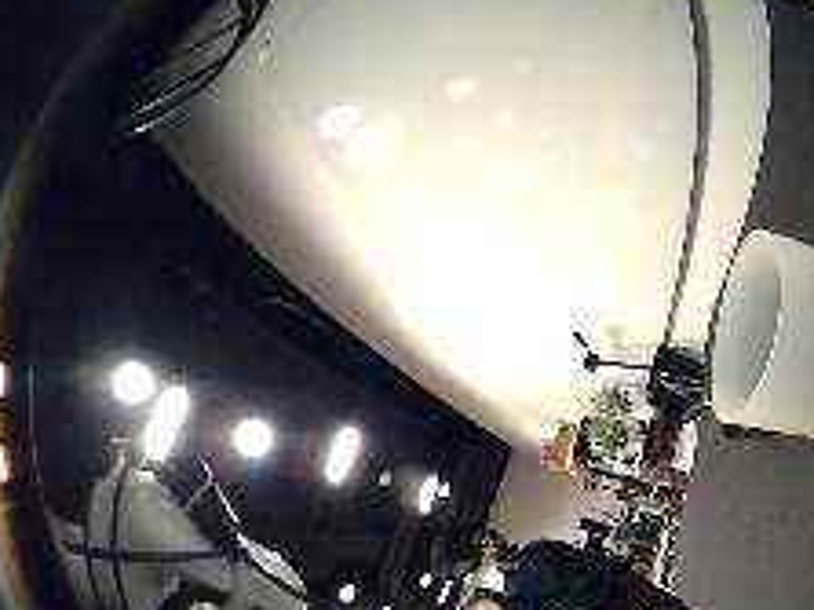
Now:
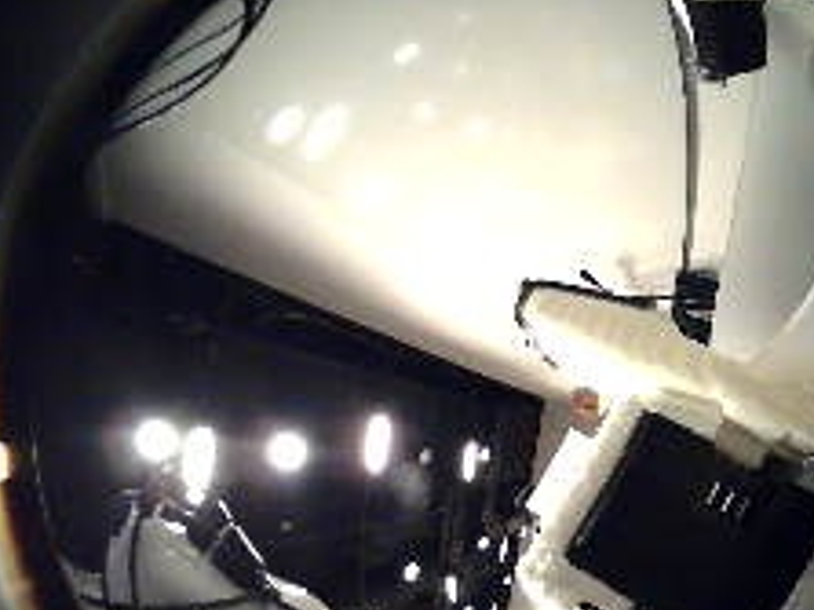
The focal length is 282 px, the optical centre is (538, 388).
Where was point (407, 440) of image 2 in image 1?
[370, 456]
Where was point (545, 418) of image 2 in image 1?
[509, 465]
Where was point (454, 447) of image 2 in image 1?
[415, 476]
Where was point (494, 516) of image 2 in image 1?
[442, 556]
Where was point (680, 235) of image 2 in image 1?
[665, 314]
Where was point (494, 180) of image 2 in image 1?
[516, 236]
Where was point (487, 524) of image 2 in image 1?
[434, 562]
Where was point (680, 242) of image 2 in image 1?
[664, 320]
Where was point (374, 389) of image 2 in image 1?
[348, 397]
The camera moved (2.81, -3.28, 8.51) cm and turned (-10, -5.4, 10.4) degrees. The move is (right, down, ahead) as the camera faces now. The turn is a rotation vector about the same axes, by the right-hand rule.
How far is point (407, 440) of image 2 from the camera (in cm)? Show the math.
Match in image 1: (370, 456)
Lens distortion: too large to triangulate
Depth ≈ 373.2 cm
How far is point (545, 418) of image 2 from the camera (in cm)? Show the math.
Match in image 1: (509, 465)
Lens distortion: small
Without the rotation = (509, 465) rotated by (10, 5.4, -10.4) degrees = (546, 416)
Shift in y = 416 - 418 = -2 px, too small to triangulate
Depth ≈ 715.7 cm
